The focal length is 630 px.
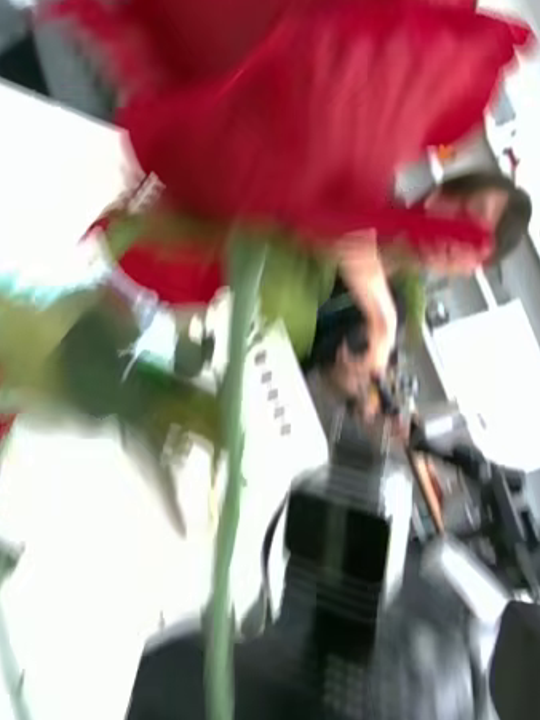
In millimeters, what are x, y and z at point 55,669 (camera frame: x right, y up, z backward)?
(-145, -208, -428)

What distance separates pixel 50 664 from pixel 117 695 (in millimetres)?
78

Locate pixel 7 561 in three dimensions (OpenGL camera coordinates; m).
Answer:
(-0.173, -0.133, -0.414)

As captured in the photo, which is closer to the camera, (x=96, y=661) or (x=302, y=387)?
(x=96, y=661)

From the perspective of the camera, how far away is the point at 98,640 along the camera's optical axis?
476mm

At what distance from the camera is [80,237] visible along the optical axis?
0.651m

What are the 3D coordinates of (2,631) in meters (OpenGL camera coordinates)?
(-0.168, -0.171, -0.396)

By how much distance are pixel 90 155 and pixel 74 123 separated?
4.4 centimetres

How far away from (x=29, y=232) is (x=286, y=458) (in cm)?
45.0

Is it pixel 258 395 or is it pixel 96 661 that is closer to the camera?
pixel 96 661

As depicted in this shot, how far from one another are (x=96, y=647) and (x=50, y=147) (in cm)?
49.7

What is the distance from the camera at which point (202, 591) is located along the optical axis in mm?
643

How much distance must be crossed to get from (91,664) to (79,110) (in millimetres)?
2090

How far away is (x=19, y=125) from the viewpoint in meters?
0.614

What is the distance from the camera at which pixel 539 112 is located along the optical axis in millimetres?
4819

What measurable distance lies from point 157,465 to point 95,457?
10.2 cm

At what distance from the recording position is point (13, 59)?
202.6 cm

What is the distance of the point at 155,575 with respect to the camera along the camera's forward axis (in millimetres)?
577

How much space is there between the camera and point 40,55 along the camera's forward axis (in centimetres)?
200.4

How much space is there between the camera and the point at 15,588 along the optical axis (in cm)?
41.7
